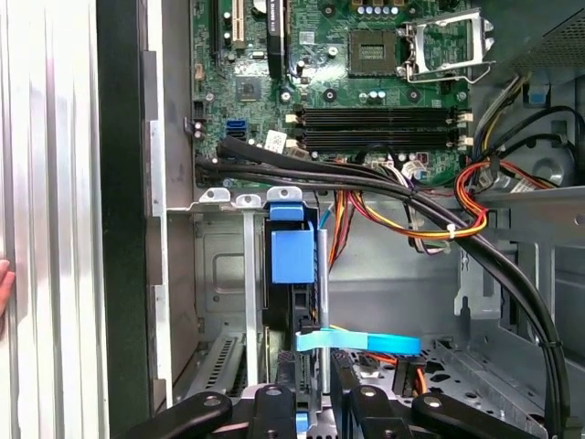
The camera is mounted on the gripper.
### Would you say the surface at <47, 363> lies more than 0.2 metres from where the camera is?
yes

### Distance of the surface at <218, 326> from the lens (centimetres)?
33.2

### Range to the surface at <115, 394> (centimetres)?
16.1

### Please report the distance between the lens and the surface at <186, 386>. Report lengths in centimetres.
23.9

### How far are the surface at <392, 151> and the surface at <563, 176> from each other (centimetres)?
17.0

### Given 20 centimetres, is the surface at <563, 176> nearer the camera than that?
no

